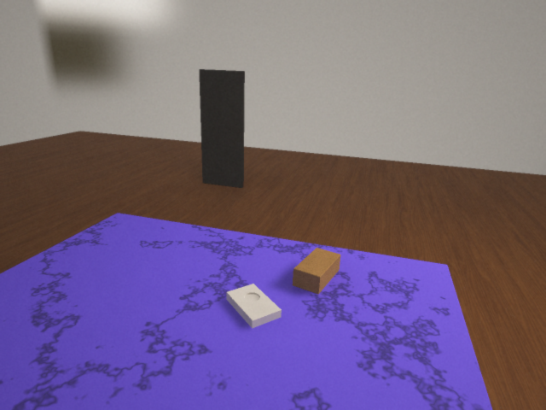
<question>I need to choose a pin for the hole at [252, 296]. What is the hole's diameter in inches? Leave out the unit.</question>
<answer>1</answer>
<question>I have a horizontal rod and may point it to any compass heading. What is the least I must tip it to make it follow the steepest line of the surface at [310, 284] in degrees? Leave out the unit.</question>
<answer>90</answer>
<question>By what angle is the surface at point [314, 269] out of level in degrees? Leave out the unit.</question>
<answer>1</answer>
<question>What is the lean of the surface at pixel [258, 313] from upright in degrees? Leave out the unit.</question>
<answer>89</answer>
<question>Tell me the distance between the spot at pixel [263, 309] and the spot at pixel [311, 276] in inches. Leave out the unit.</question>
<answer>4</answer>
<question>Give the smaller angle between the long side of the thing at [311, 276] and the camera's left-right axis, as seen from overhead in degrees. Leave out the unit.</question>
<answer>60</answer>
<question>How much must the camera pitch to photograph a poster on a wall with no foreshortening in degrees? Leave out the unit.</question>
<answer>20</answer>
